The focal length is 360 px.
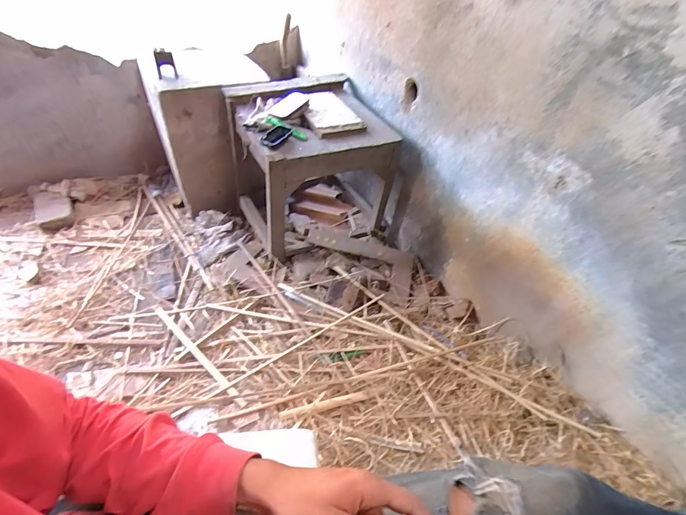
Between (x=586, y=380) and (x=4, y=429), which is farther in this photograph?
(x=586, y=380)

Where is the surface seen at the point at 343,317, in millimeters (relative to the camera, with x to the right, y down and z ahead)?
(1, 178, 1084)

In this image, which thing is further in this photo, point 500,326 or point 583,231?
point 500,326

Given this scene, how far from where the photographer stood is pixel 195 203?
162.2 cm

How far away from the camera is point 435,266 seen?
4.106ft

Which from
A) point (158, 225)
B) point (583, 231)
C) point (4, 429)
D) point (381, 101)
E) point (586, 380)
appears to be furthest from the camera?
point (158, 225)

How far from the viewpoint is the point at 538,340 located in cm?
94.9

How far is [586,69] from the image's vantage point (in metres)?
0.675

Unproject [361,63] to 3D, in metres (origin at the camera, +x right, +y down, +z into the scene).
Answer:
(0.064, -0.664, 1.244)

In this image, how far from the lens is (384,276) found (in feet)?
4.059

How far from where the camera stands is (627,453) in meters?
0.824

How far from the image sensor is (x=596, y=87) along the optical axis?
671mm

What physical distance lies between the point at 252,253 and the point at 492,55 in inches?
35.58

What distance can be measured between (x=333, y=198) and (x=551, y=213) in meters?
0.896

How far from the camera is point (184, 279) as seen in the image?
3.836 ft

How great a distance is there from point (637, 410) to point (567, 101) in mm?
681

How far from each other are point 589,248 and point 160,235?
1.283 meters

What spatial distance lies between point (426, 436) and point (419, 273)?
21.68 inches

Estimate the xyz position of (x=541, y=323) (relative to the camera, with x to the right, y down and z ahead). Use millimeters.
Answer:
(510, 170, 932)

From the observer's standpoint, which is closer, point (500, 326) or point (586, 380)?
point (586, 380)

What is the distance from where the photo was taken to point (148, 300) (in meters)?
1.095

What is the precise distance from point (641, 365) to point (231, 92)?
1.312 m

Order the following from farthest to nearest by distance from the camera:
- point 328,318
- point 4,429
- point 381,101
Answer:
point 381,101
point 328,318
point 4,429
